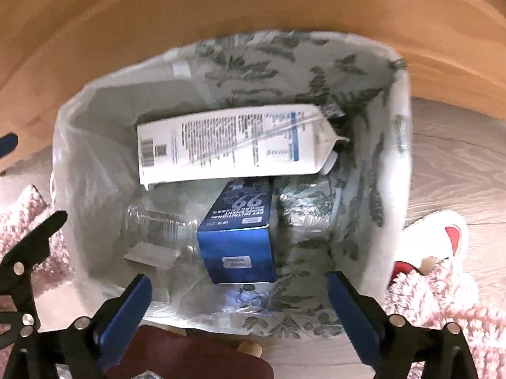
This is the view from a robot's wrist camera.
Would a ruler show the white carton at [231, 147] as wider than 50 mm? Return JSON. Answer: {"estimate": true}
